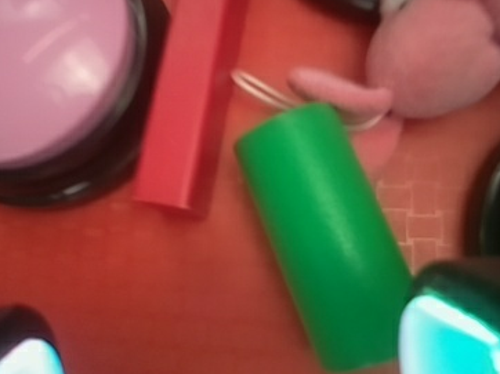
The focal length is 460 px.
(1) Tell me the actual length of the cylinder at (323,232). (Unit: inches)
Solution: 2.3 inches.
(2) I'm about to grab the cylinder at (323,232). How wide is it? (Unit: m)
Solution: 0.027 meters.
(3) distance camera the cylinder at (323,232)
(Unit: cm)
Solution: 10.2 centimeters.
